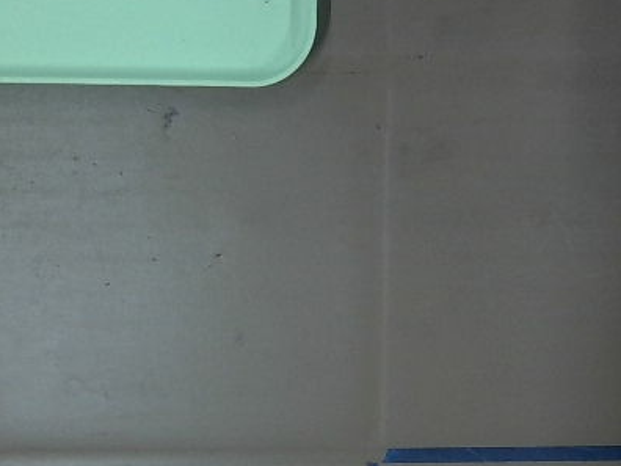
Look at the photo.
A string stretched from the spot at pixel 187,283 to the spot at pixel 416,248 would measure 14 cm.
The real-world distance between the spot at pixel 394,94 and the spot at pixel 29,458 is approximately 31 cm.
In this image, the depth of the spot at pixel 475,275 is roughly 42 cm.
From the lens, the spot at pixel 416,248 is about 42 cm away.
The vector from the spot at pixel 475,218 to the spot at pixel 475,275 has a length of 3 cm.
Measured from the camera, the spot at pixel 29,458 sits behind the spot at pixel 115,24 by 6 cm.
